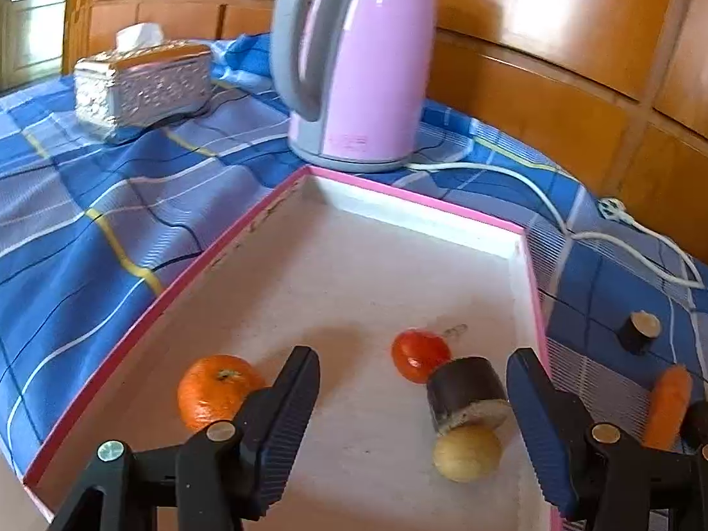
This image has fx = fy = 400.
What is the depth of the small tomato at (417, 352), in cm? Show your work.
Physical span: about 2.7 cm
Endpoints: (398, 372), (437, 334)
Span in pixels = sqrt((437 - 398)^2 + (372 - 334)^2) = 54 px
Depth = focal length * physical span / span in pixels = 400 * 2.7 / 54 = 20.0 cm
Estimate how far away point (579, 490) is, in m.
0.062
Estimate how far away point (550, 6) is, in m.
0.431
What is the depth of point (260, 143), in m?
0.409
